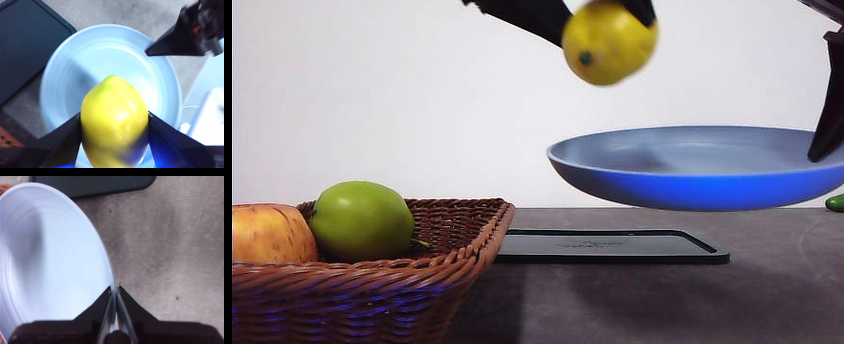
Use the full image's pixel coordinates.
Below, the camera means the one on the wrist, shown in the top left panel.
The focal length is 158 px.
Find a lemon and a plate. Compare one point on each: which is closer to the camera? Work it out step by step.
Lemon: pixel (114, 134), depth: about 10.2 cm
Plate: pixel (105, 59), depth: about 25.4 cm
Compare the depths: 10.2 < 25.4
Closer: lemon
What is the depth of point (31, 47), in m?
0.324
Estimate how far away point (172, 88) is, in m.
0.269
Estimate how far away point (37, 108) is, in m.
0.291
